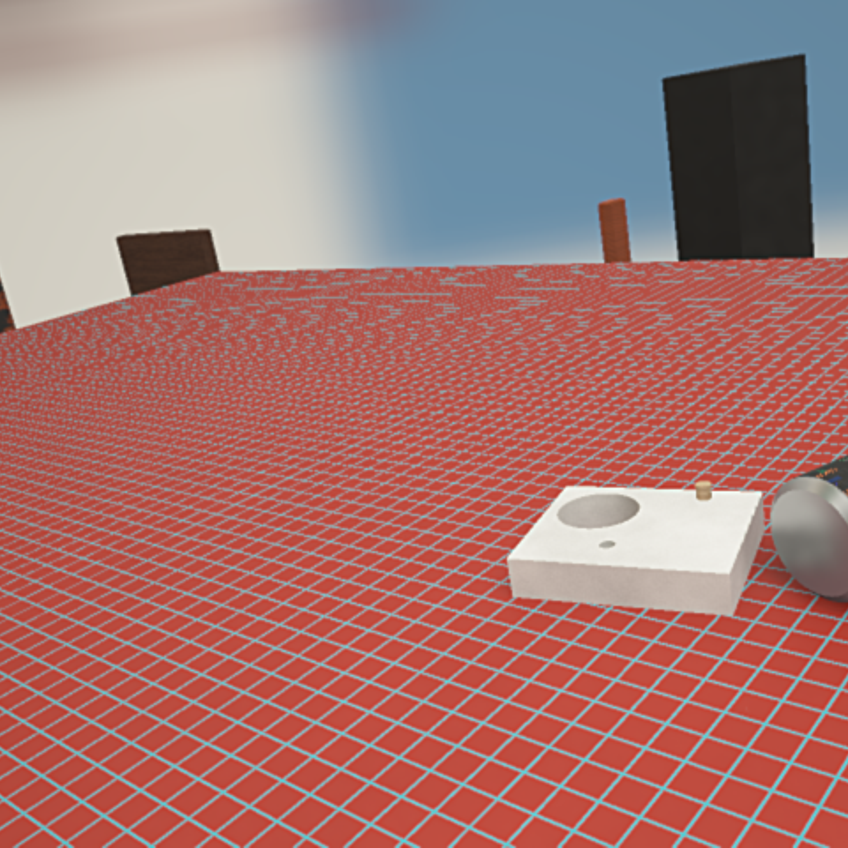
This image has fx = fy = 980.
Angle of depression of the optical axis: 18 deg
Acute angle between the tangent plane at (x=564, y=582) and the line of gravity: 0 deg
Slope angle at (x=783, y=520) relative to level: 90 deg
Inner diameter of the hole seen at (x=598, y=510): 4.0 centimeters
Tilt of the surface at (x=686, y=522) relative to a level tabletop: 0 deg
